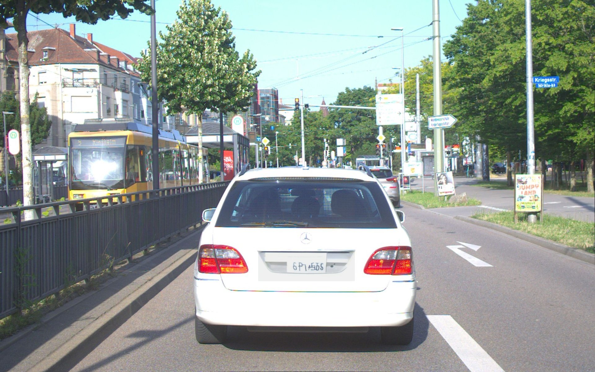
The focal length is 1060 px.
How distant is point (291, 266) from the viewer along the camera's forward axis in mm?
7658

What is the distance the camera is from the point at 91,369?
306 inches

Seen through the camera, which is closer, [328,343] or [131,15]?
[328,343]

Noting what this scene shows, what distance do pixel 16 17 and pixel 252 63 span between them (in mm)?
18059

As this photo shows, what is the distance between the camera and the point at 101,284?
11.5 meters

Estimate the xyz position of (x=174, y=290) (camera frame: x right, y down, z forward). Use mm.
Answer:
(-1457, 1291, 12778)

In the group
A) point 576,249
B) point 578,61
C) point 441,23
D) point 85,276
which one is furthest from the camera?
point 441,23

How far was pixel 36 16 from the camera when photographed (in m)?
11.6

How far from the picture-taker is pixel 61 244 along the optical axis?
1016 cm

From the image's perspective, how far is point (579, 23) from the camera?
43.1 m

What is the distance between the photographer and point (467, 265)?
15.9 m

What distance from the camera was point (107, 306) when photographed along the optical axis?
408 inches

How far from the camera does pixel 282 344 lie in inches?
351

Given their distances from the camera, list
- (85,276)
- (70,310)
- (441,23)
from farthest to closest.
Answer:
(441,23)
(85,276)
(70,310)

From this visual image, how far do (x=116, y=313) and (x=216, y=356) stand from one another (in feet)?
6.45

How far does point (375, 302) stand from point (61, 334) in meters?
2.76

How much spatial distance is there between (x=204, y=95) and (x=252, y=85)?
61.0 inches

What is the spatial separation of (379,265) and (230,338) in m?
1.77

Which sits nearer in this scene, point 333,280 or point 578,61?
point 333,280

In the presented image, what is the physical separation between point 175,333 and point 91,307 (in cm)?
111

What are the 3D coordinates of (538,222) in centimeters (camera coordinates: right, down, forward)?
(565, 93, 2470)

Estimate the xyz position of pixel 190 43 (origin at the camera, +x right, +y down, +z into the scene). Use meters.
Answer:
(-2.87, -3.76, 28.92)

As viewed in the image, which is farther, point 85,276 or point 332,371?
point 85,276
